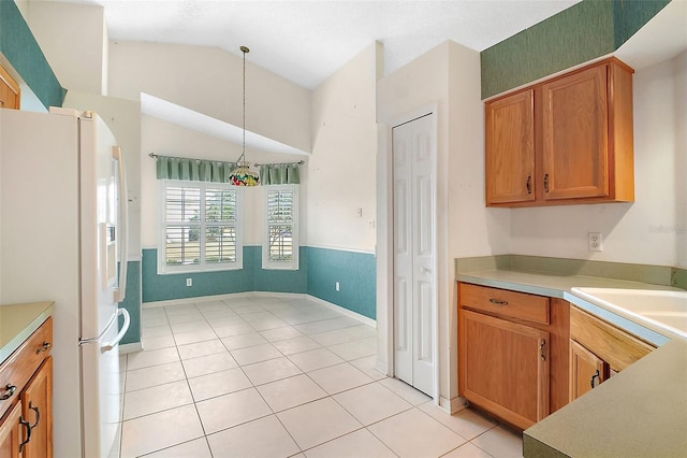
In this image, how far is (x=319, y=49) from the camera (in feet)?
13.5

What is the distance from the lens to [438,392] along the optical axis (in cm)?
220

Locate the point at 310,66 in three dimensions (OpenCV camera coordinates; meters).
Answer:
(-0.46, -2.27, 4.57)

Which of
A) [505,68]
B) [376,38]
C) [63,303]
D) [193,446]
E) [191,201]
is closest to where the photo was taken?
[63,303]

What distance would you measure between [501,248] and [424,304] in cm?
72

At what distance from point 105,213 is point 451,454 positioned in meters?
2.12

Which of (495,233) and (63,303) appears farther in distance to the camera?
(495,233)

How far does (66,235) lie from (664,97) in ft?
9.82

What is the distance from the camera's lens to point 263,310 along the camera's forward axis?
477cm

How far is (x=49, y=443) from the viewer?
4.20 ft

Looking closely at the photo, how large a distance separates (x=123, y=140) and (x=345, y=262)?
2.91 meters

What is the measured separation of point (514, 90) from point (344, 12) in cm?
202

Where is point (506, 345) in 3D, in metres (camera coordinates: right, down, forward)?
(0.95, 0.68, 1.91)

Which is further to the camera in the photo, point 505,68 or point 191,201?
point 191,201

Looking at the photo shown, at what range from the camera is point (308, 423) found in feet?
6.69

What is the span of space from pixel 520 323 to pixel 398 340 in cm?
99

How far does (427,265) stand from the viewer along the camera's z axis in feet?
7.57

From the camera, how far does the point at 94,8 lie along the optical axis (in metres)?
3.40

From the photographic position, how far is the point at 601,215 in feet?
6.61

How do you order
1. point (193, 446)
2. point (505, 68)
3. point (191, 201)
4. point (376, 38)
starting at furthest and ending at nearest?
point (191, 201), point (376, 38), point (505, 68), point (193, 446)

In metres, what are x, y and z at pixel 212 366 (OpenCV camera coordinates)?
(-1.15, 1.20, 2.87)

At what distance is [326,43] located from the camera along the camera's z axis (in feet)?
13.0
